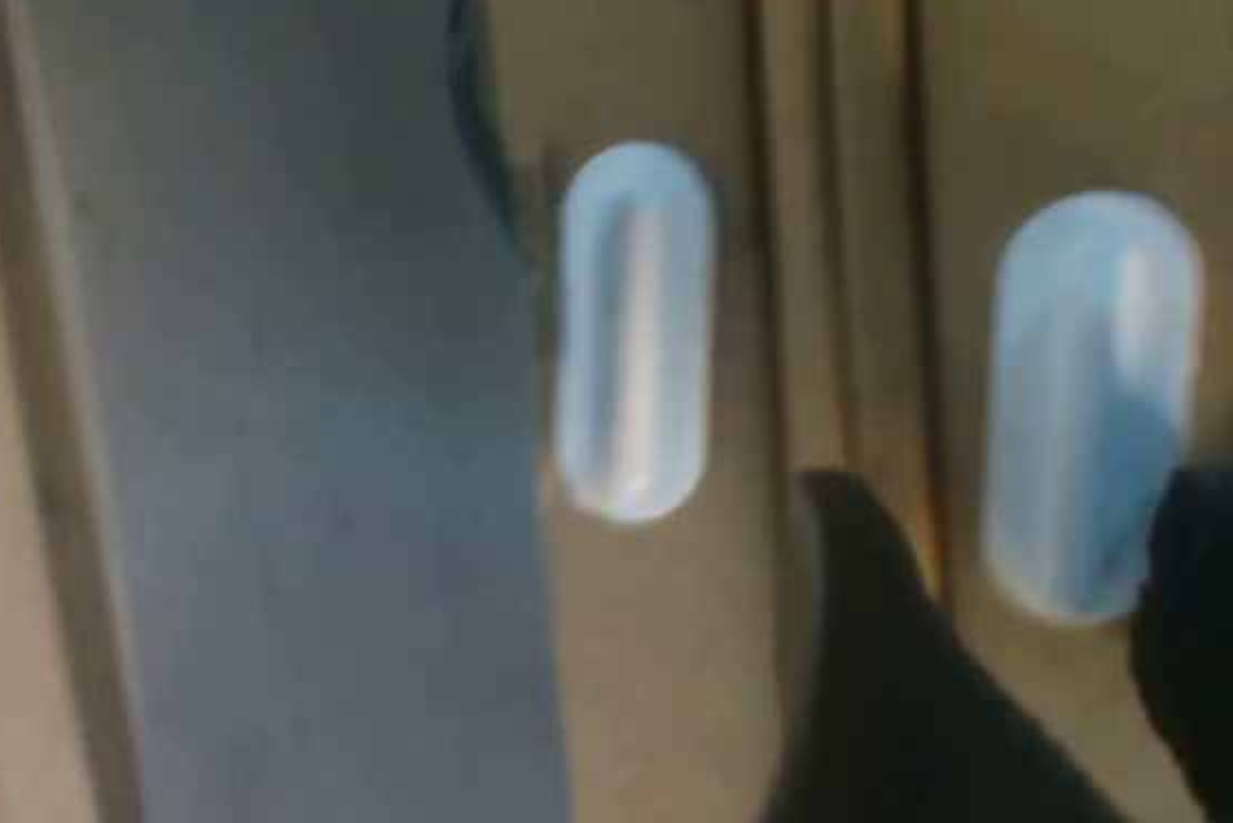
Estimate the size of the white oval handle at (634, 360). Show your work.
Physical size ≈ 3.9 cm
Edges: (631, 521), (640, 144)
Apparent size = √((640 − 631)² + (521 − 144)²) = 377 px
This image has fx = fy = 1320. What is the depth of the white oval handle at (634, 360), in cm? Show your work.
Depth = focal length × physical size ÷ apparent size = 1320 × 3.9 ÷ 377 = 13.7 cm
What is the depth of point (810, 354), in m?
0.128
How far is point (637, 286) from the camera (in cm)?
13.1
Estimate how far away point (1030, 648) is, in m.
0.123
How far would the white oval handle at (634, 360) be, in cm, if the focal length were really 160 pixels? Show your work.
Depth = focal length × physical size ÷ apparent size = 160 × 3.9 ÷ 377 = 1.7 cm
